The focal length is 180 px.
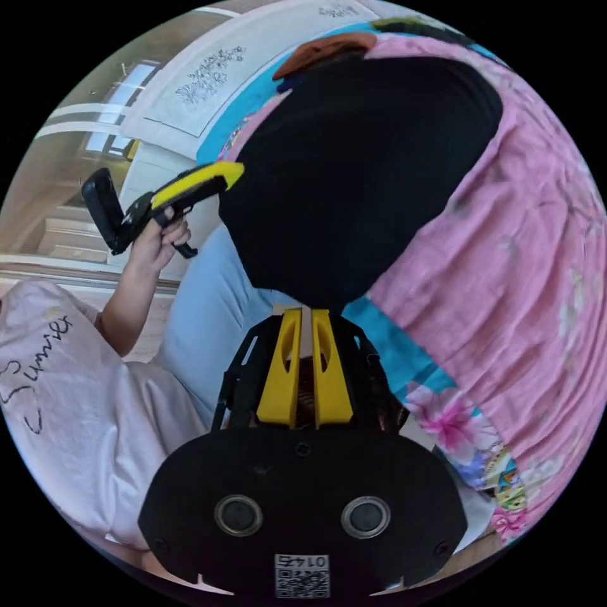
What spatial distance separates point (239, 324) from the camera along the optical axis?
0.284m

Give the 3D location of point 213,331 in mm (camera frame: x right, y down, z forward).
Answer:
(-147, 34, 265)

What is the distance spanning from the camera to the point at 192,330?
0.261 m

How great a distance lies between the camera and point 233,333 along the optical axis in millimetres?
275

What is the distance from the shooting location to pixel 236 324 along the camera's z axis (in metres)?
0.282

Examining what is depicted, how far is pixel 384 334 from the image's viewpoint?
14.6cm

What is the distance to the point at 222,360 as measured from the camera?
258 mm

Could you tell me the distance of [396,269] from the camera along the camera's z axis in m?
0.135

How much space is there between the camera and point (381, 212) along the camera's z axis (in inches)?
5.21

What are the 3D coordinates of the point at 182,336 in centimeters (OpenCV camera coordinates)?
(-20.8, 4.4, 26.1)

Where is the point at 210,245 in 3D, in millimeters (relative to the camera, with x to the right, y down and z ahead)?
(-189, -132, 318)

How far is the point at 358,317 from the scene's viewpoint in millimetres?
163
